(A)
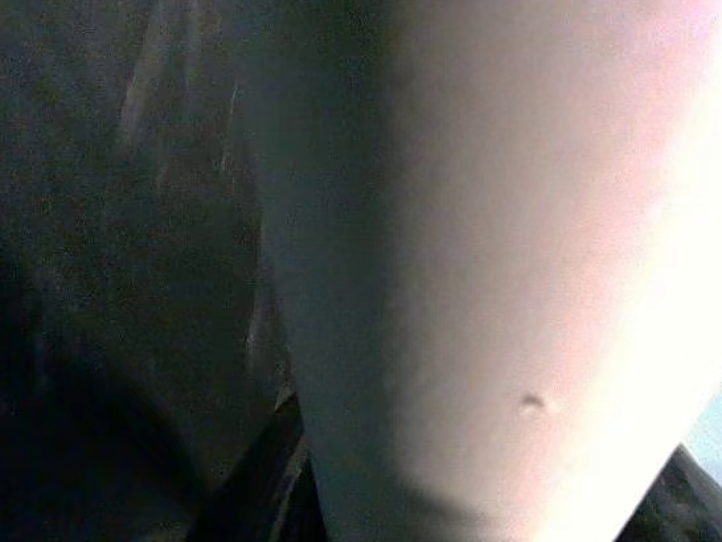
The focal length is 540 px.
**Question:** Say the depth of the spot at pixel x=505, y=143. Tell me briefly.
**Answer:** The depth is 0.040 m.

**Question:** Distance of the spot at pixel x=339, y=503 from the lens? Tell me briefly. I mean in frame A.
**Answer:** It's roughly 0.062 m from the lens.

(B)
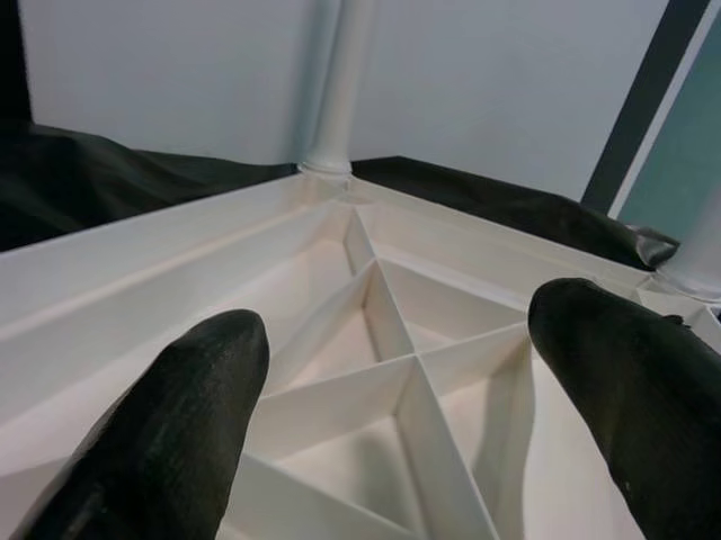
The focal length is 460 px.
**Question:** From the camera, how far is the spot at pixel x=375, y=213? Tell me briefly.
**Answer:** 0.380 m or so.

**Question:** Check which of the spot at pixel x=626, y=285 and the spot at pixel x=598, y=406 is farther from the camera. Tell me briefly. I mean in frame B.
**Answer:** The more distant is the spot at pixel x=626, y=285.

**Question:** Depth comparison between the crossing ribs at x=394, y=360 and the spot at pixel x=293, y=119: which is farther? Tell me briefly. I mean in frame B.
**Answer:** My answer is the spot at pixel x=293, y=119.

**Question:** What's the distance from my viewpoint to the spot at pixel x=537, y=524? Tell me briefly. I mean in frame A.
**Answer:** About 0.054 m.

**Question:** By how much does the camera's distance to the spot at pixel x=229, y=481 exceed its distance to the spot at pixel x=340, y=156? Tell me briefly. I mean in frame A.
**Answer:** Something like 0.023 m.

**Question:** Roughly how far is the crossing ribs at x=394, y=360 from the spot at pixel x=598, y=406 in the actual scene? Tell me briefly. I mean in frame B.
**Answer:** About 0.098 m, straight-line.

